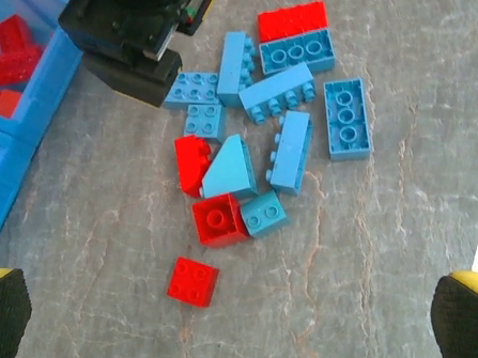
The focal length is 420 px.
Question: Is the lego at (279,92) at a distance of less than 5 in from the tips of the gripper fingers? Write 1 for yes and 0 for no.
Answer: 0

Question: What distance separates the light blue brick at (310,47) from the camera? Roughly is fine. Tell me briefly.
Answer: Roughly 15 in.

Question: Tell me the sideways offset of the light blue brick at (310,47) relative to the end effector. Roughly is fine. Tell me briefly.
Answer: From here, 3 in right.

